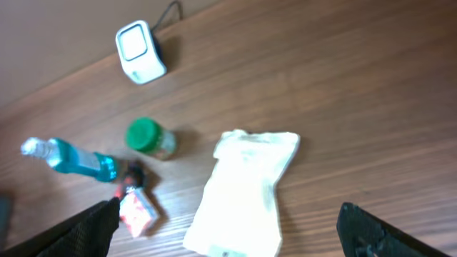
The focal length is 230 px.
If a scanner read the photo column by column starting from the left, which would it reach first: the round green lid at (x=143, y=133) or the mouthwash bottle at (x=70, y=160)?

The mouthwash bottle.

A crop window is centered on the round green lid at (x=143, y=133). To re-center it on the mouthwash bottle at (x=70, y=160), which way should it slide, right or left?

Left.

